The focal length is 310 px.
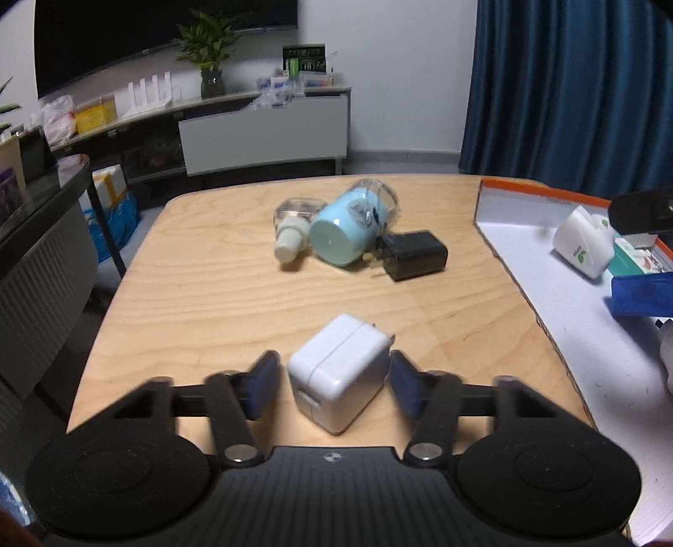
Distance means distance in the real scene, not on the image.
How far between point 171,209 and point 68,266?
252 millimetres

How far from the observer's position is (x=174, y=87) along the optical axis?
1.095 metres

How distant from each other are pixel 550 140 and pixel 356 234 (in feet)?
3.992

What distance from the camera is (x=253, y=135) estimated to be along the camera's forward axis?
0.975 metres

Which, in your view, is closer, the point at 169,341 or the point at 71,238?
the point at 169,341

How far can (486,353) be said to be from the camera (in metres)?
0.171

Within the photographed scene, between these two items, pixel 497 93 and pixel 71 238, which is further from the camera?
pixel 497 93

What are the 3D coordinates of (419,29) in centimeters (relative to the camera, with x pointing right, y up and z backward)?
(42.6, 132.2, -112.5)

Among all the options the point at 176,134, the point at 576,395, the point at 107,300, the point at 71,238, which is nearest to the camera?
the point at 576,395

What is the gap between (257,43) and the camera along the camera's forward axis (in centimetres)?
108.7

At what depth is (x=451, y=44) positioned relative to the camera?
1.188 m

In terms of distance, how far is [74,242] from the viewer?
398mm

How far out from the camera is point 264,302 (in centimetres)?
20.7

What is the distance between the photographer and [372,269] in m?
0.236

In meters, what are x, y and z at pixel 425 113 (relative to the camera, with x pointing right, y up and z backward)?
(0.488, 0.969, -1.464)

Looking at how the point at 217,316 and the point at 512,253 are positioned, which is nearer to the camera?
the point at 217,316

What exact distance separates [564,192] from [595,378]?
220 mm

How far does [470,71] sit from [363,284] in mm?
1779

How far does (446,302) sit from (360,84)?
59.96 inches

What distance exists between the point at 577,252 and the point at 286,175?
1.359 meters

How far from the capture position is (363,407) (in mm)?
143

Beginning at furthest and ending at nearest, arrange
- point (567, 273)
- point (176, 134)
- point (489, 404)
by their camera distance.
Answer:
point (176, 134) → point (567, 273) → point (489, 404)

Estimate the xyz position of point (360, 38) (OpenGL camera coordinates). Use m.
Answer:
(0.119, 1.219, -1.150)
